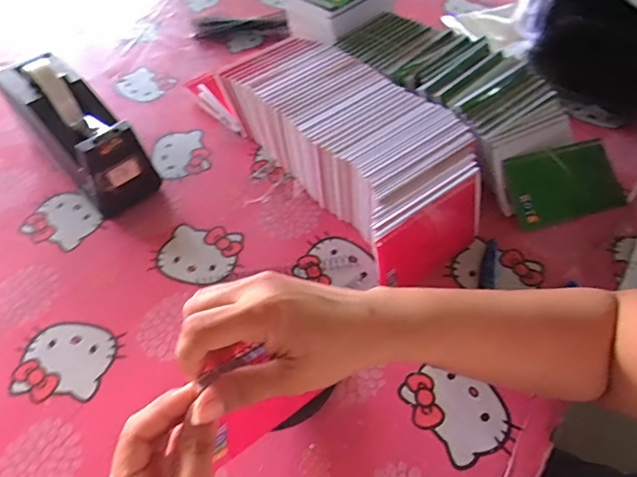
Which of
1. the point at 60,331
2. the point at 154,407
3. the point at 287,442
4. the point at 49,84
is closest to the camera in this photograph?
the point at 154,407

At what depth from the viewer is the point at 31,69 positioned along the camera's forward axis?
428 millimetres

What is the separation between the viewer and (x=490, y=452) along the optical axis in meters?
0.365

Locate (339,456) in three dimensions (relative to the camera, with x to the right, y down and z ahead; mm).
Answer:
(15, 168, 354)

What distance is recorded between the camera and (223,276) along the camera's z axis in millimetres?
433

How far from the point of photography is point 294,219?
48.6 cm

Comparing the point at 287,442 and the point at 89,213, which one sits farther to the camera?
the point at 89,213

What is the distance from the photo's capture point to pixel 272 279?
0.818 feet

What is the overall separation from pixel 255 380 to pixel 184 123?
0.433 metres

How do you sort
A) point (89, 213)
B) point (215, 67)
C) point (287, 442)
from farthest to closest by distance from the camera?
point (215, 67) > point (89, 213) > point (287, 442)

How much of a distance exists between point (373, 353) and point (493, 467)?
179 mm

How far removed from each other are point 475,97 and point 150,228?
38.1cm

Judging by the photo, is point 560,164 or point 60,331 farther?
point 560,164

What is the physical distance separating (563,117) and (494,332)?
0.358 meters

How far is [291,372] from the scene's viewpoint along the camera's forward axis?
23.9cm

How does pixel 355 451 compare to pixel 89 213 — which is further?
pixel 89 213

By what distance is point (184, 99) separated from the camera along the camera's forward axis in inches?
23.33

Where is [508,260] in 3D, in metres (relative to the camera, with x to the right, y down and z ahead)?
(0.187, 0.022, 0.475)

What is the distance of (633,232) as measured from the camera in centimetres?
50.9

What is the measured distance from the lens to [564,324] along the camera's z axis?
32.4 cm

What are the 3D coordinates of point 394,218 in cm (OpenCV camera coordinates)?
(6.4, -1.8, 40.2)

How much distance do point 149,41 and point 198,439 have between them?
64.8 centimetres

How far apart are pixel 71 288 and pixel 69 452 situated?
15.2 centimetres
